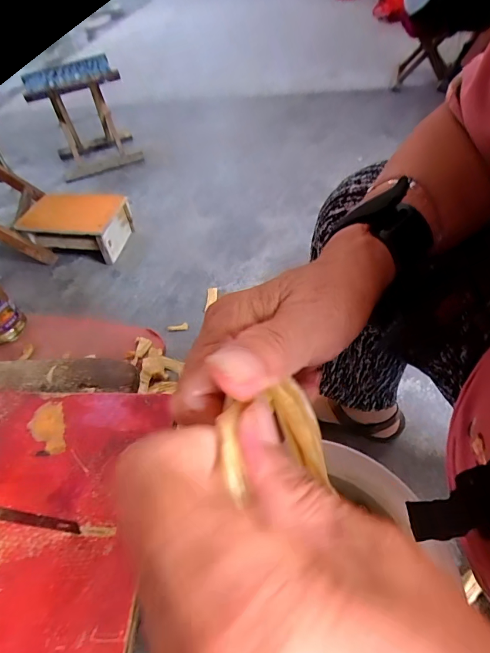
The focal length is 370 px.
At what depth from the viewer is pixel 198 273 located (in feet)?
3.360

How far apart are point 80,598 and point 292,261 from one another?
3.207 feet

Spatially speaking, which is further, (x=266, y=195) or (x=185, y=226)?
(x=266, y=195)

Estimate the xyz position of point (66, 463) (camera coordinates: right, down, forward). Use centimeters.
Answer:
(-10.2, 7.8, 21.3)

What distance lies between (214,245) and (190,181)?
19.00 inches

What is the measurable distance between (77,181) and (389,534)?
1.566m

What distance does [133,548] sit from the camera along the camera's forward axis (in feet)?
0.601

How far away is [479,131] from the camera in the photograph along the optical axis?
0.247 m

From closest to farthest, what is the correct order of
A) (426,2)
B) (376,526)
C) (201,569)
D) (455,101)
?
(201,569) → (376,526) → (455,101) → (426,2)

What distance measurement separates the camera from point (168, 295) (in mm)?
956

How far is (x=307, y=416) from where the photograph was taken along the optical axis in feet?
0.466

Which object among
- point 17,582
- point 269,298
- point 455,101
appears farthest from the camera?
point 455,101

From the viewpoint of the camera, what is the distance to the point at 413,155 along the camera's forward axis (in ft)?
0.849

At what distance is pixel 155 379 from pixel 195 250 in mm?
450

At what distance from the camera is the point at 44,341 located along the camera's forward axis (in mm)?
864

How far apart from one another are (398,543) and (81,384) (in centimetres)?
23.0

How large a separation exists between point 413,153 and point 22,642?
1.149ft

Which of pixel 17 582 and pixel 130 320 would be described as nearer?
pixel 17 582

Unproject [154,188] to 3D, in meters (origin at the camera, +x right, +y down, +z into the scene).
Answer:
(-0.314, -0.479, 1.298)

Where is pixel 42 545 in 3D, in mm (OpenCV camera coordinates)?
(-101, 109, 187)

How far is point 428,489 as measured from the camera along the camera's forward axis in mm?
615

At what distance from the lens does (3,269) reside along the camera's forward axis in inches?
43.05

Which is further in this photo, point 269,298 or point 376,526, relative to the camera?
point 269,298
